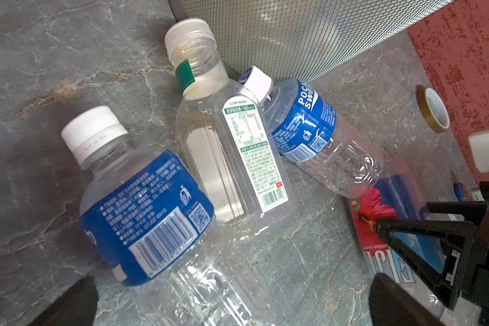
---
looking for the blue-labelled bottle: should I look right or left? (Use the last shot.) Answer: left
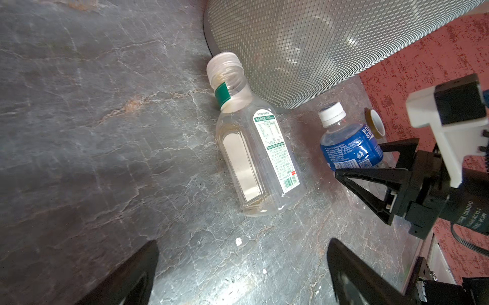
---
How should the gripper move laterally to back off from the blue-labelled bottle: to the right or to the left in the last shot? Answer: left
